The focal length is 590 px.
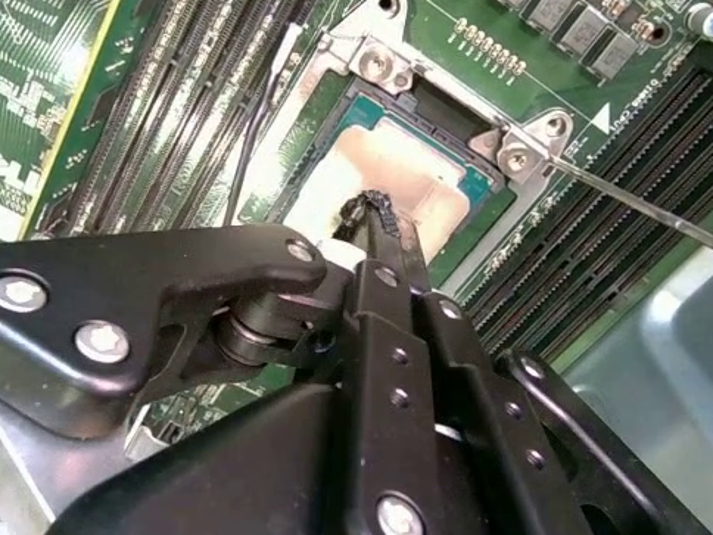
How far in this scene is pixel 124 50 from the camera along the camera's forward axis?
0.138 meters

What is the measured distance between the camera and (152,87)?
0.509 ft

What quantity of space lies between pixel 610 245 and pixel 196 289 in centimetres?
13.6

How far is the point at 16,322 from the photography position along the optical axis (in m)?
0.065

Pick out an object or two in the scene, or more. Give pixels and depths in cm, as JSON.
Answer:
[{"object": "thin metal lever", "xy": [662, 220], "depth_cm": 12.0}]

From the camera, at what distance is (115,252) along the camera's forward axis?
0.086 metres

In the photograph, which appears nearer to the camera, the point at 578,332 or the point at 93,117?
the point at 93,117

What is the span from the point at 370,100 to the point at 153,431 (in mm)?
143

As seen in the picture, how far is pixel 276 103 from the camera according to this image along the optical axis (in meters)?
0.159

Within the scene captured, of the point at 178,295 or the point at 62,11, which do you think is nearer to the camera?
the point at 178,295

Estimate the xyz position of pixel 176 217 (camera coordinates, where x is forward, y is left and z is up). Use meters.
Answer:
(0.174, 0.054, 0.015)

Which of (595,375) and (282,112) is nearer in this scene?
(282,112)

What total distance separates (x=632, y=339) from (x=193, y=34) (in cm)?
16.0

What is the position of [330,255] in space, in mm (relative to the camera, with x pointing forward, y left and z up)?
(143, 6, 3)

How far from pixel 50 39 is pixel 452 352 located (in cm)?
13.2

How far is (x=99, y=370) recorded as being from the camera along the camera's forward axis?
66 mm

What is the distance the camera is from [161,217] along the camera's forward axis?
0.174m

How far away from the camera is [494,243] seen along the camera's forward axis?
18.1 centimetres
